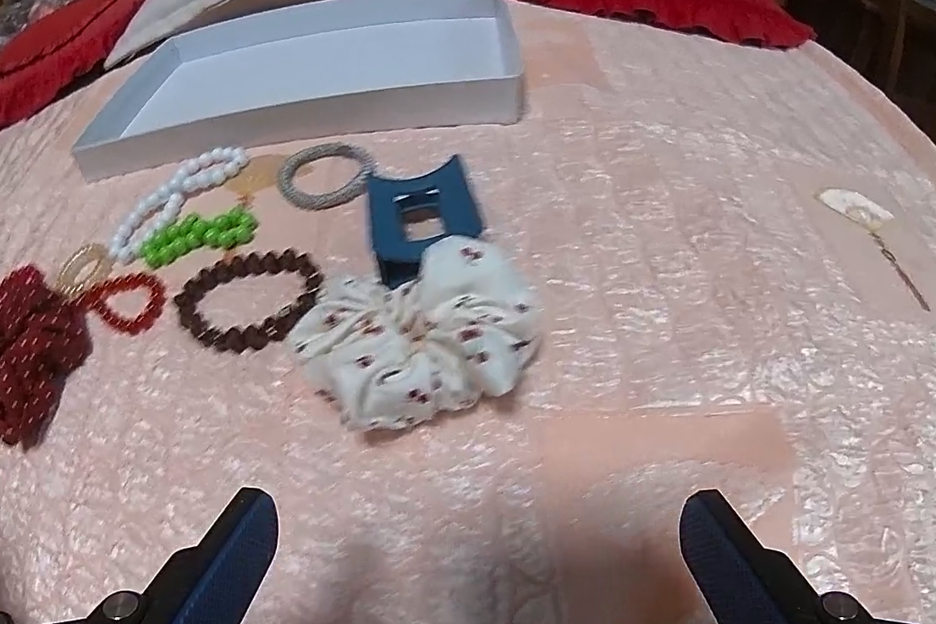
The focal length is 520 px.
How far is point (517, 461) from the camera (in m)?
0.18
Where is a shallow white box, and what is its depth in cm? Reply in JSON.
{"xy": [425, 57], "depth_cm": 36.9}
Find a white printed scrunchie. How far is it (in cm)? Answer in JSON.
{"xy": [402, 356], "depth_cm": 17.6}
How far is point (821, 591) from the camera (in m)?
0.15
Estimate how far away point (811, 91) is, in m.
0.36
